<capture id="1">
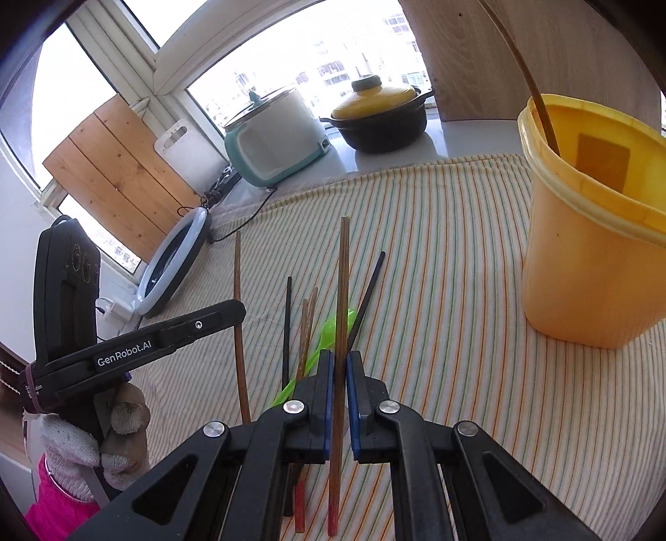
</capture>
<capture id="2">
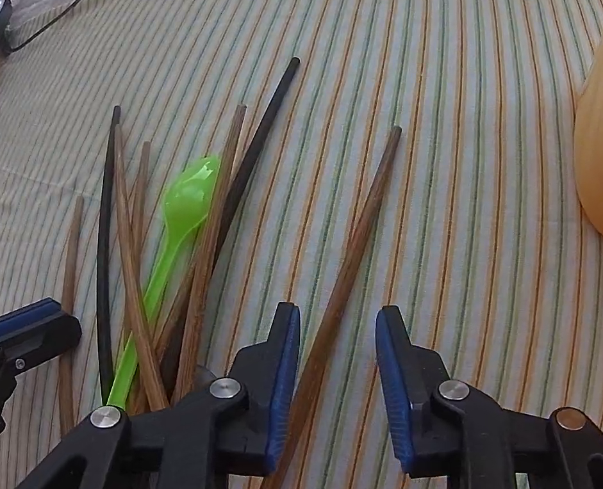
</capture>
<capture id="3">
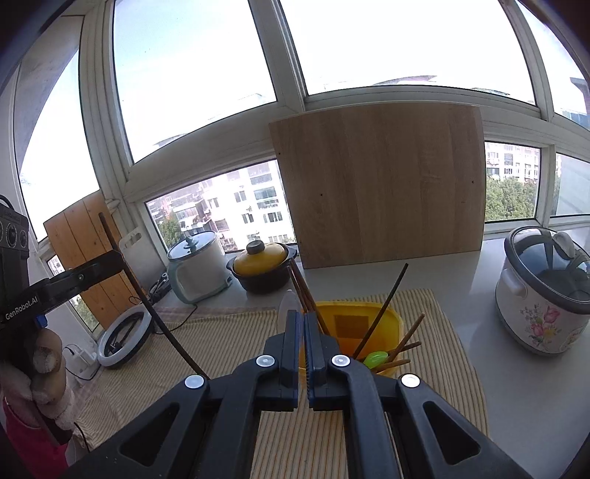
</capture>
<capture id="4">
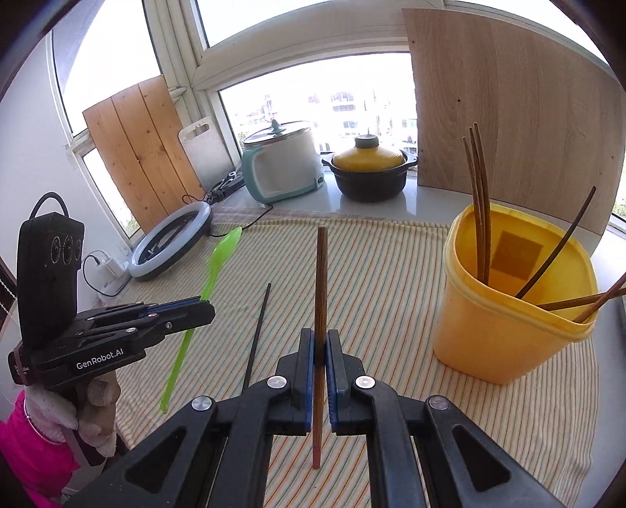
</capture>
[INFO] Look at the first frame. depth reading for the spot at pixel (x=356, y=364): 11 cm
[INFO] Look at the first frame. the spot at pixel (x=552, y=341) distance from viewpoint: 14 cm
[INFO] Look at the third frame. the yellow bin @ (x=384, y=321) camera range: 28 cm
